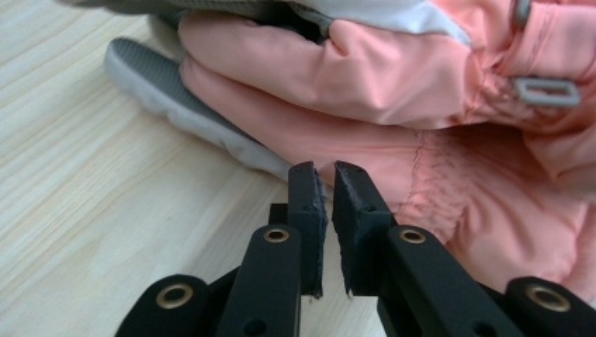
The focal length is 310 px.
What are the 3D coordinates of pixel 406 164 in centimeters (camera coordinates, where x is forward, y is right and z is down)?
(12.9, 4.6, -0.2)

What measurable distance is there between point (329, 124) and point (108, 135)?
109 mm

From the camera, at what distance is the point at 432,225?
12.7cm

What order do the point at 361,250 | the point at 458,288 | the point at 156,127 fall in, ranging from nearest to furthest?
the point at 458,288 → the point at 361,250 → the point at 156,127

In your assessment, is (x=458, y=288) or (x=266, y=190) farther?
(x=266, y=190)

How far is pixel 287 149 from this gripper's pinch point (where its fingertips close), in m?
0.022

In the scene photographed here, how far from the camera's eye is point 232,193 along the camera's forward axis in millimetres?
141

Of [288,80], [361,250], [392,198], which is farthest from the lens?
[392,198]

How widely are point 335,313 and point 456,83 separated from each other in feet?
0.312

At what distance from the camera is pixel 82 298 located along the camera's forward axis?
0.115 m

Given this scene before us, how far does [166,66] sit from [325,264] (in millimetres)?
129

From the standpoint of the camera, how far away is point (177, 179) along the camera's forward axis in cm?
14.1

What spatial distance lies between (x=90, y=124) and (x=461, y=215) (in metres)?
0.178

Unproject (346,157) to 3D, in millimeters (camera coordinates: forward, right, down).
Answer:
(120, 19, -4)

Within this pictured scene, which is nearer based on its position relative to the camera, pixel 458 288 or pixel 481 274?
pixel 458 288

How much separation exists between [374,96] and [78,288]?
12.9cm

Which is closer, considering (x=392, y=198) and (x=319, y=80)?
(x=319, y=80)

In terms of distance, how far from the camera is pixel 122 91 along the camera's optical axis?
6.26 inches

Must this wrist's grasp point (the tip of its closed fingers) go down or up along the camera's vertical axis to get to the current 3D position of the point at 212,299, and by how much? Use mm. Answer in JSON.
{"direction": "down", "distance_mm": 18}

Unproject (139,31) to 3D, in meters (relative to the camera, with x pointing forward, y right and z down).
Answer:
(0.181, -0.095, -0.082)

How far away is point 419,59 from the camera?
0.287 ft

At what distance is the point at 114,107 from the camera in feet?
0.508

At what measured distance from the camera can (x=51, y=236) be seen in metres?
0.124

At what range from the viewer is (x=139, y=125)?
0.497ft

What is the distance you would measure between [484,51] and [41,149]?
0.187 meters

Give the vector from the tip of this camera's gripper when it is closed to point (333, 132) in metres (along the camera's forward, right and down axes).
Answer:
(0.001, 0.004, -0.021)

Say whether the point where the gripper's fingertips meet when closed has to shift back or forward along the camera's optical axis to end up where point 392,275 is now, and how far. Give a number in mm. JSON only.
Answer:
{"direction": "back", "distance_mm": 43}
